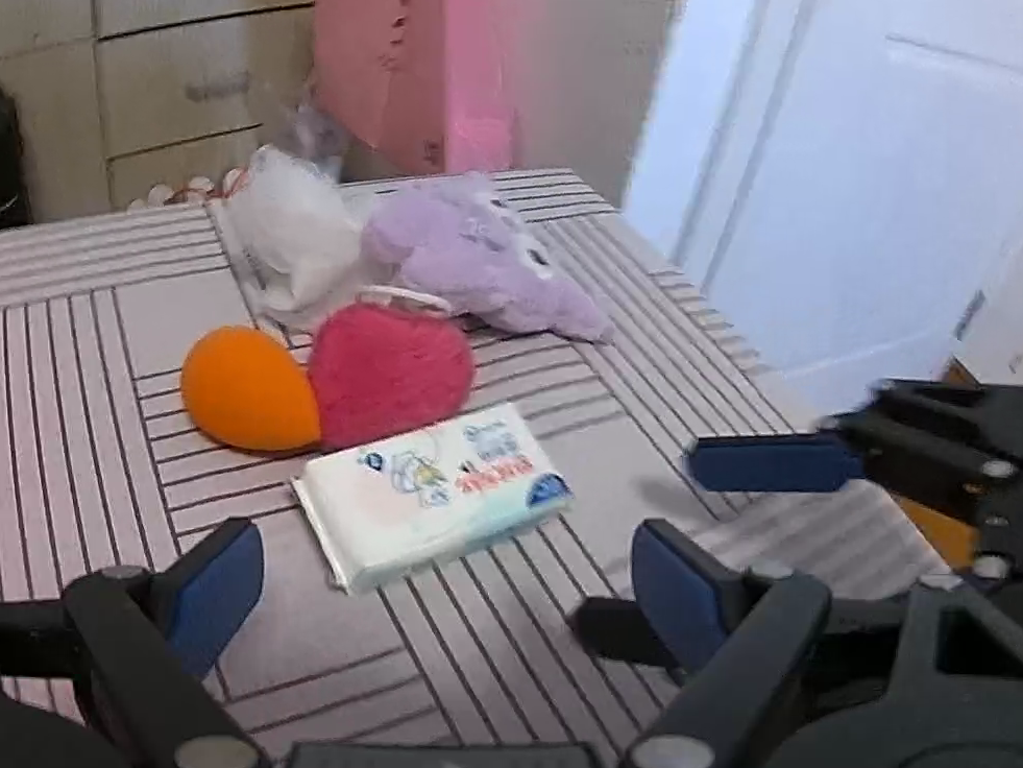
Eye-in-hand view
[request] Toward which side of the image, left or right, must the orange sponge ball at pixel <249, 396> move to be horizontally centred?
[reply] right
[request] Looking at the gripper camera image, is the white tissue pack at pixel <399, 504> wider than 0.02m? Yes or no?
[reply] yes
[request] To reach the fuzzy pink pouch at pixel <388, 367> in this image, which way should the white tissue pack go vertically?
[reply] up
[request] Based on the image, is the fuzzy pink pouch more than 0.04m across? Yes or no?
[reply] yes
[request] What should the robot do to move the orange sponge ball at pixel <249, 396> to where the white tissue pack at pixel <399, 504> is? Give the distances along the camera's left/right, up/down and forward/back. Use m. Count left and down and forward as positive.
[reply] (-0.050, +0.032, -0.013)
